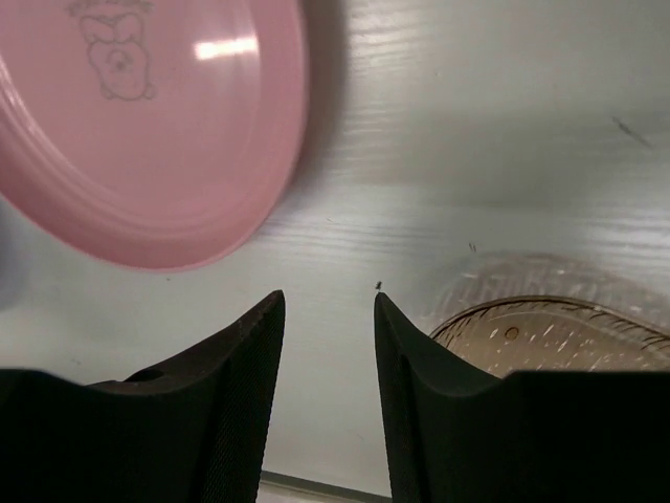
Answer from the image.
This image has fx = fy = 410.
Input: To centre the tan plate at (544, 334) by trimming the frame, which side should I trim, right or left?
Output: left
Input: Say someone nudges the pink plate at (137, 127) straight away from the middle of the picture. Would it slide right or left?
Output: left
